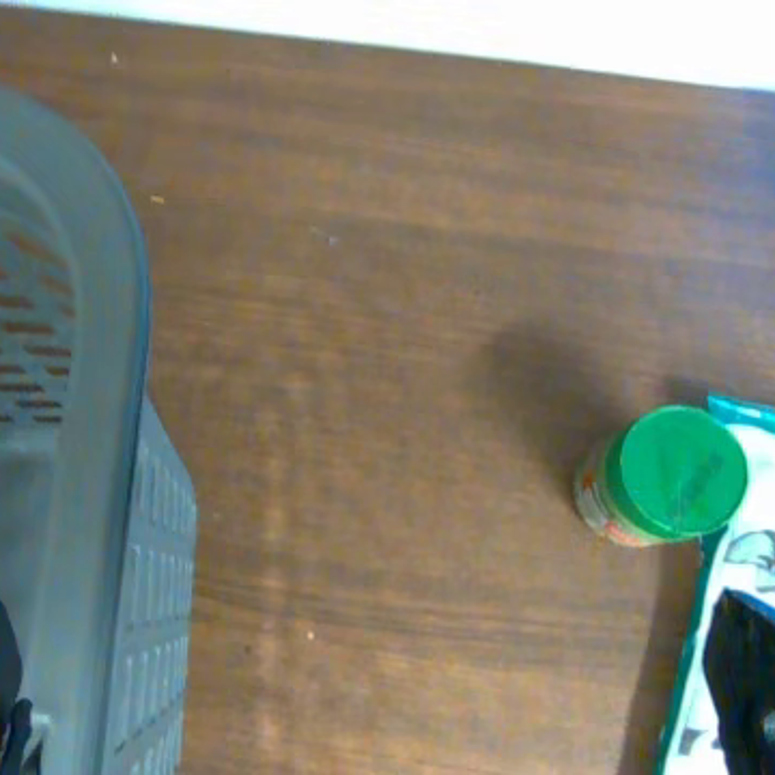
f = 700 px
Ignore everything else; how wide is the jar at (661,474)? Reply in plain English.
The estimated width of the jar at (661,474) is 6.3 cm.
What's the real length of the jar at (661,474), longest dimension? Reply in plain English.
In the real world, the longest dimension of the jar at (661,474) is about 9.1 cm.
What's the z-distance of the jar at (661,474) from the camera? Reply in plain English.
Judging by eye, the jar at (661,474) is 35.5 cm from the camera.
